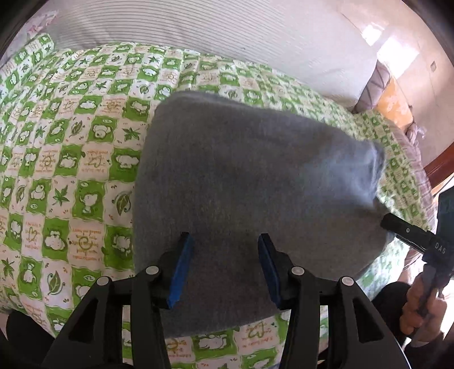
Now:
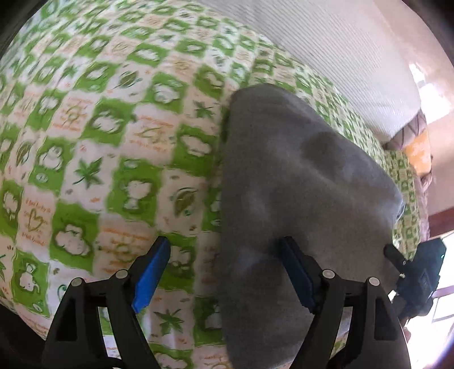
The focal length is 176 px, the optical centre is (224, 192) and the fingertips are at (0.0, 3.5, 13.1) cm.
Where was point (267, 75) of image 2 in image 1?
[190, 85]
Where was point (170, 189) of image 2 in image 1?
[112, 195]
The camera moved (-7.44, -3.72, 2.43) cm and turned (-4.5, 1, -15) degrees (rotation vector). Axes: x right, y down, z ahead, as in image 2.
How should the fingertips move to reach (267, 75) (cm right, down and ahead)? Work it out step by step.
Match in image 1: (190, 85)
Lens distortion: too large to triangulate
Depth by eye ≈ 21.5 cm
Right of the camera ≈ 6.4 cm
Down from the camera ≈ -17.3 cm
Offset = (right, down, depth) - fingertips = (6.4, -17.3, 21.5) - (0.0, 3.5, 13.1) = (6.4, -20.8, 8.4) cm
Between the fingers? no
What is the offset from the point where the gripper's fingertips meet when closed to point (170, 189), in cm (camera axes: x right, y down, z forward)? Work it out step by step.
Match in image 1: (112, 195)
Lens distortion: too large to triangulate
Depth by eye ≈ 12.5 cm
Right of the camera = (x - centre x) * depth / focal length = (170 - 224) * 12.5 / 176 = -3.8 cm
Down from the camera = (y - centre y) * depth / focal length = (189 - 192) * 12.5 / 176 = -0.2 cm
Offset = (right, down, depth) - fingertips = (-3.8, -0.2, 12.5) - (0.0, 3.5, 13.1) = (-3.8, -3.7, -0.6) cm
Between the fingers? no
